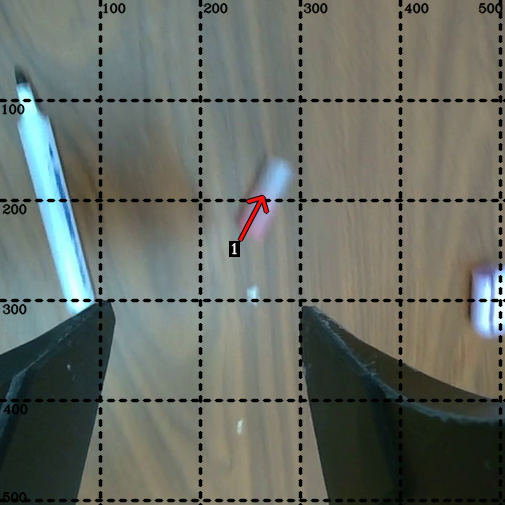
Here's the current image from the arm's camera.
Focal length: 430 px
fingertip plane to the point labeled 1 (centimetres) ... 8.3
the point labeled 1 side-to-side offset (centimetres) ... right by 2.7
